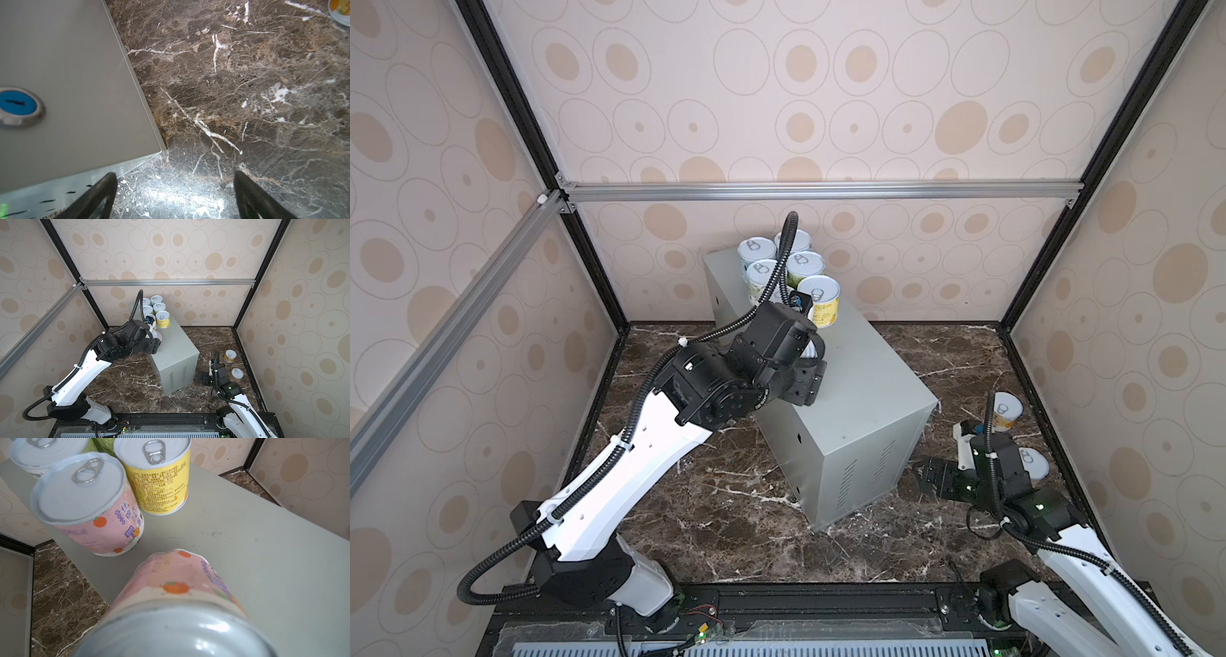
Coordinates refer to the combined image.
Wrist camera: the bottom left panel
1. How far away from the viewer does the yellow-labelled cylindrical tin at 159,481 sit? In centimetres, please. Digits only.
11.6
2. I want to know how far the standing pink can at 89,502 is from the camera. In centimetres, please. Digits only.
9.3
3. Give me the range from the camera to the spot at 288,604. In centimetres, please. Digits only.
11.3
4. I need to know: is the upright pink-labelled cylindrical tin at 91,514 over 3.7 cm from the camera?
Yes.
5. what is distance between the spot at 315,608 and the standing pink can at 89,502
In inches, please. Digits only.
8.3
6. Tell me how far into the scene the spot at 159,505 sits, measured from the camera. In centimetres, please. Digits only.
14.3
